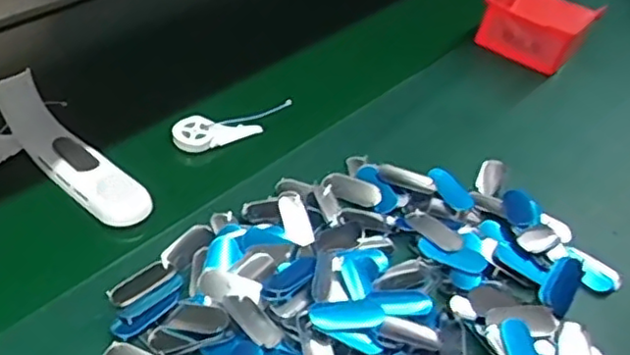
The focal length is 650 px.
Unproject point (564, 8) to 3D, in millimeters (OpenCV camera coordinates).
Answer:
(327, -223, 883)

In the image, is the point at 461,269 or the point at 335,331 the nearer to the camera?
the point at 335,331

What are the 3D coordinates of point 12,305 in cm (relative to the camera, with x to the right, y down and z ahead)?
(-34.8, 14.7, 71.6)

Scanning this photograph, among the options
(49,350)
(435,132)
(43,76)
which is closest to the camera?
(49,350)

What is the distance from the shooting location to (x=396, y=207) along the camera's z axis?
2.016 ft

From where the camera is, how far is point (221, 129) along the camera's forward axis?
66.9 centimetres

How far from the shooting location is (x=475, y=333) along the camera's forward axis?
1.713ft

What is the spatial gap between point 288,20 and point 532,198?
152.2 cm

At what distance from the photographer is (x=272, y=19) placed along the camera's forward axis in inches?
79.68

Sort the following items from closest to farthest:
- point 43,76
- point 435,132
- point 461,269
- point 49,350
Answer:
point 49,350 < point 461,269 < point 435,132 < point 43,76

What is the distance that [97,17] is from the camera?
2.087 m

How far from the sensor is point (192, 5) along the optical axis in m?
2.011

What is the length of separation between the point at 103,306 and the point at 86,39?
182.5 cm

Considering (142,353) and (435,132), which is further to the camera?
(435,132)

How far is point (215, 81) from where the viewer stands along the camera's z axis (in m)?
2.184

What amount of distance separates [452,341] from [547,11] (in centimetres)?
51.8

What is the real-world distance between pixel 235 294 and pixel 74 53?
186.7 cm

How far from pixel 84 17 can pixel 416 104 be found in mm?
1642

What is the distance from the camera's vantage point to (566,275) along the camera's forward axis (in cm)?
57.3

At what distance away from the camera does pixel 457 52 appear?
832mm

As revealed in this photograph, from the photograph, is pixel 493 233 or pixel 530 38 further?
pixel 530 38

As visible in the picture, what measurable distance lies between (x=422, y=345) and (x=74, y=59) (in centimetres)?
196.0

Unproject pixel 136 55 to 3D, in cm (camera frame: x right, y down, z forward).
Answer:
(-61.3, -42.0, 218.6)
